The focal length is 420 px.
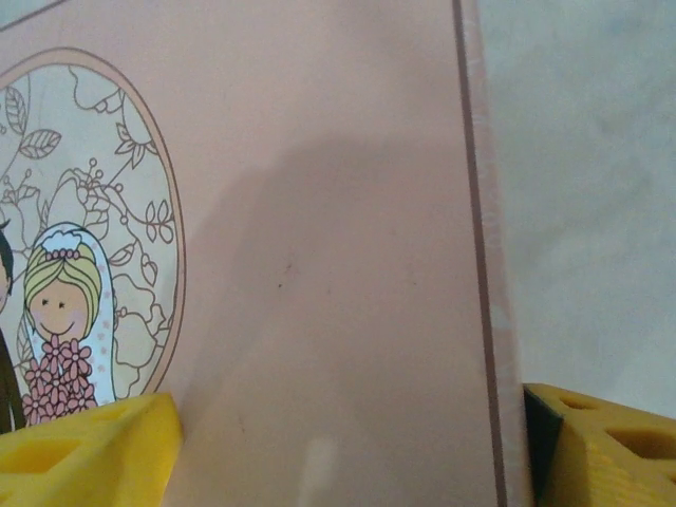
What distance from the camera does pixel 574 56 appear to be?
0.141 metres

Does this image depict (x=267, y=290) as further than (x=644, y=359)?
No

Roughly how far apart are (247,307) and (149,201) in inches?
1.57

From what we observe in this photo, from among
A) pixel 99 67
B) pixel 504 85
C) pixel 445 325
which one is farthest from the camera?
pixel 504 85

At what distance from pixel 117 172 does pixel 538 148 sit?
0.439 feet

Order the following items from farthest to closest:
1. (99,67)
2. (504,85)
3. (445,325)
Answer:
(504,85) > (99,67) > (445,325)

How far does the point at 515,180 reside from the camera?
0.146 metres

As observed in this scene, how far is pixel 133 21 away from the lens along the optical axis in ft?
0.361

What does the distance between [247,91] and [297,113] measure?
0.015 m

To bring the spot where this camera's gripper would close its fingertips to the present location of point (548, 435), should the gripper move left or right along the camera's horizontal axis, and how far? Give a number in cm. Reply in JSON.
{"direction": "right", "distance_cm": 3.8}

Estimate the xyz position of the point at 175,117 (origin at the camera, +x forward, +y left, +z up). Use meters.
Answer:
(0.103, 0.039, 0.034)

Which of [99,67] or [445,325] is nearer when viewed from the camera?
[445,325]

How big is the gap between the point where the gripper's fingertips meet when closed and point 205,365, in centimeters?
3.2

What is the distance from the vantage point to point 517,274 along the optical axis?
0.472 feet

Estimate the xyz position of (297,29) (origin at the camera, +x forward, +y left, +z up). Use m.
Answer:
(0.091, 0.008, 0.050)

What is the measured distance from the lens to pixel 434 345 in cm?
7.7

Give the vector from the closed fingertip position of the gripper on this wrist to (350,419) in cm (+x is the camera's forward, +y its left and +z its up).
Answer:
(-1.2, -0.2, 0.3)

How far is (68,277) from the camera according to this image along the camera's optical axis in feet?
0.374

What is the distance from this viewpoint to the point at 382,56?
0.084 metres

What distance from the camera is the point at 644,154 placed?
0.132 m

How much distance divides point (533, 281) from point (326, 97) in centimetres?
9.8

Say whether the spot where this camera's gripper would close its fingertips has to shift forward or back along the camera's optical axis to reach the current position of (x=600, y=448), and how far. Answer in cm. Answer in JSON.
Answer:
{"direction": "back", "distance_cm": 3.0}

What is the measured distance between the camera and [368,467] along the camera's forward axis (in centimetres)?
8.0

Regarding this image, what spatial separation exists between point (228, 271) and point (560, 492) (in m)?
0.077

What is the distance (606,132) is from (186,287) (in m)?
0.139

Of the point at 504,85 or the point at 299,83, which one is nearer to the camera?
the point at 299,83

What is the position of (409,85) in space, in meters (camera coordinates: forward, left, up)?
(0.082, -0.015, 0.034)
